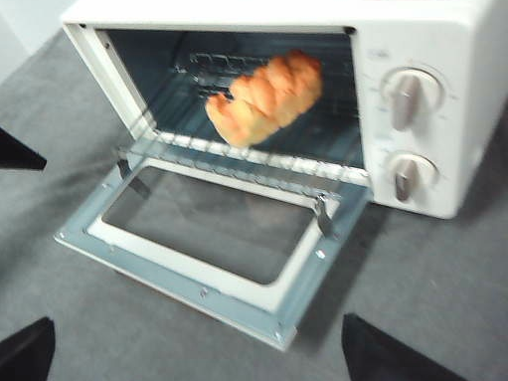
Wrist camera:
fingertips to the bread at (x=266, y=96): 305 mm
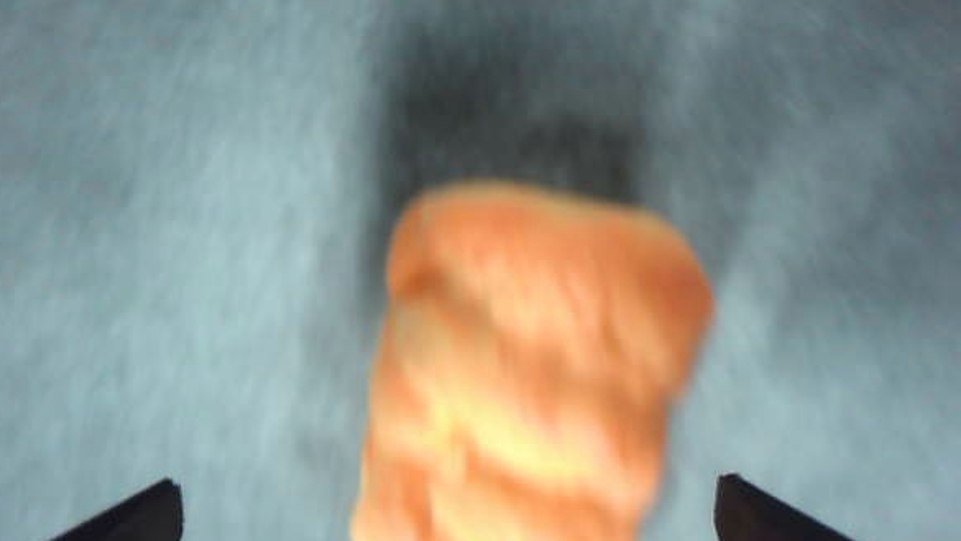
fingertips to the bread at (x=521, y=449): 14 mm
